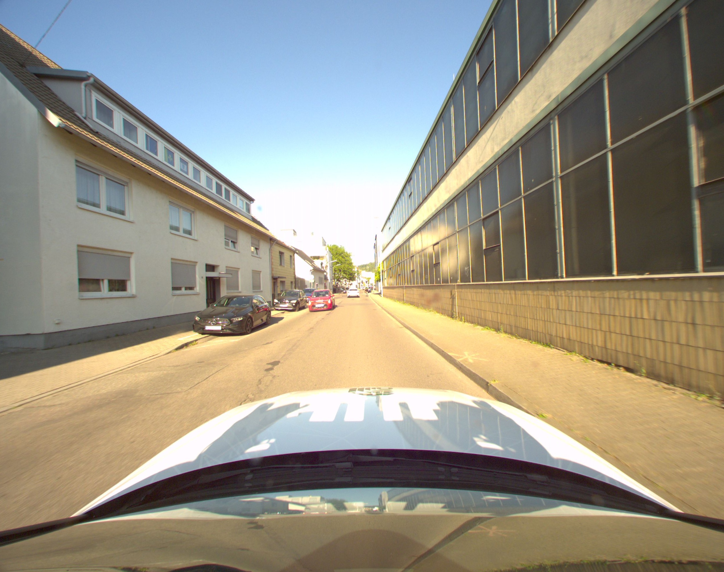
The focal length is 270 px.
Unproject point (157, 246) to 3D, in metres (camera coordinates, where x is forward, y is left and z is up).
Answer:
(11.36, 8.77, 1.58)

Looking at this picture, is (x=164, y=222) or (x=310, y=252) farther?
(x=310, y=252)

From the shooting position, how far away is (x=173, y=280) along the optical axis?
12.3 metres

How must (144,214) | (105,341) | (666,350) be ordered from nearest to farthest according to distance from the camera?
(666,350) → (105,341) → (144,214)

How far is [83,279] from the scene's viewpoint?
340 inches

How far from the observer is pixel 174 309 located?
12.3 meters

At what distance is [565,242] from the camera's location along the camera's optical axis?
509cm

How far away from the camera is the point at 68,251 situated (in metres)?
7.97

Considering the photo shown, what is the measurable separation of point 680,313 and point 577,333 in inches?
61.7

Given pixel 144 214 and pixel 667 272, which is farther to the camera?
pixel 144 214

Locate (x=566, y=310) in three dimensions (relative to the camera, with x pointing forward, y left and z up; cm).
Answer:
(492, -362, -47)

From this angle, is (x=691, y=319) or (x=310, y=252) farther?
(x=310, y=252)

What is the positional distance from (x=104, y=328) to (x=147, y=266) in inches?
111

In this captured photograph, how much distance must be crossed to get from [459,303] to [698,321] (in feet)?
22.7

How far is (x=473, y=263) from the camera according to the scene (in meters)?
9.67

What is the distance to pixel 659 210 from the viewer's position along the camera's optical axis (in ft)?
11.5

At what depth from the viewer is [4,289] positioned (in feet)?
24.0

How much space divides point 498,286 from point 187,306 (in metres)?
13.6

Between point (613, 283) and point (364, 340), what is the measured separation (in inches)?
215

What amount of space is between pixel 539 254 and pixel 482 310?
2.80m

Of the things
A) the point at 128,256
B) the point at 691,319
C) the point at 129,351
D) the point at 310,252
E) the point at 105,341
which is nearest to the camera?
the point at 691,319

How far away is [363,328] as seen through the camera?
9.99 meters

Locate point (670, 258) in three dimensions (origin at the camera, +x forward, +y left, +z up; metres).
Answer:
(3.39, -3.79, 0.32)
